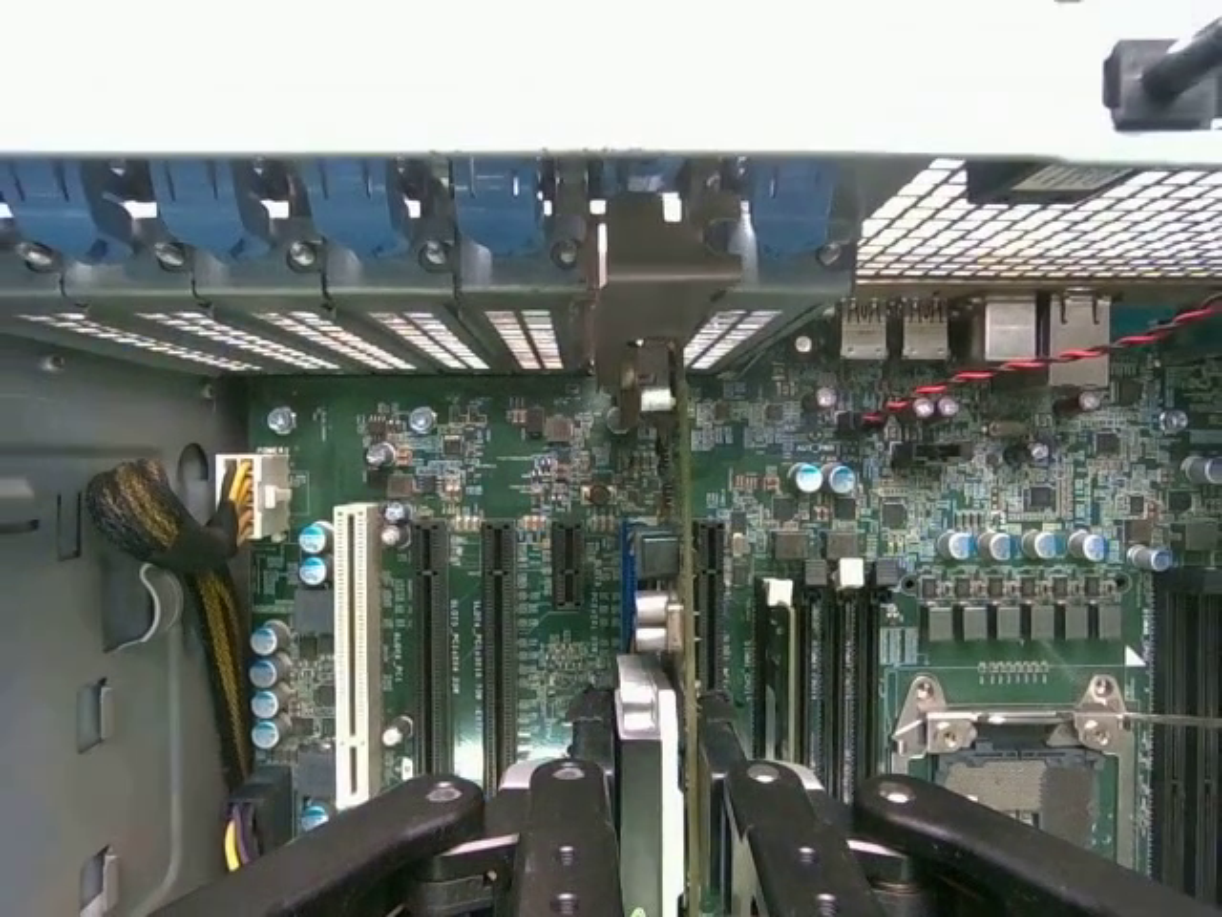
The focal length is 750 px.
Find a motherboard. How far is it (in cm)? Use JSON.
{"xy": [923, 591], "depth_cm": 22.8}
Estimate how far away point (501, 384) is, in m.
0.226
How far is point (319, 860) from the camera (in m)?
0.086
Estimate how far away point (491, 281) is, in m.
0.117
